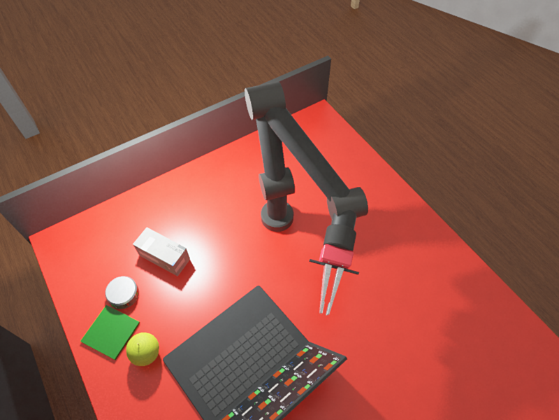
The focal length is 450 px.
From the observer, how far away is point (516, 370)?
1.127m

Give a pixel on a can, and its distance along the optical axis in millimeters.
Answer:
(121, 292), 1207 millimeters

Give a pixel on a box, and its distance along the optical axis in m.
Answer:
[162,251], 1.239 m

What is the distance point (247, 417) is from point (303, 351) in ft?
0.700

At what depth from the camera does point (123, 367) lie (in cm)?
113.4

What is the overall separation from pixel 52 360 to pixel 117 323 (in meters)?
0.794

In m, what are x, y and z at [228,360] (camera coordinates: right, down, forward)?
(-0.128, 0.378, 1.131)

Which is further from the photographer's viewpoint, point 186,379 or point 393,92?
point 393,92

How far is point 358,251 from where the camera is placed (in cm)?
131.3

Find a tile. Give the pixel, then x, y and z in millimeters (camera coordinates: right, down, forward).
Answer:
(110, 332), at (-442, 319, 1175)

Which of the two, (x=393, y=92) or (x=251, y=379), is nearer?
(x=251, y=379)

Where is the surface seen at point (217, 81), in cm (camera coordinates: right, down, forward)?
(-36.4, -75.4, 263.9)

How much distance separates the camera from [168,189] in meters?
1.438

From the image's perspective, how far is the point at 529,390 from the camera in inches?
43.35

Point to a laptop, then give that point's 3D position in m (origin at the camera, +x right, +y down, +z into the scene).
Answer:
[250,362], at (-0.073, 0.384, 1.127)

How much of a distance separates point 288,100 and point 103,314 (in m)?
0.897

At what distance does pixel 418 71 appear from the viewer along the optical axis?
2.680 meters

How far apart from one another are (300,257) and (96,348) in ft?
1.943

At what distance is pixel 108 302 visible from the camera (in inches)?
47.14

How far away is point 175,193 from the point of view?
1429 millimetres
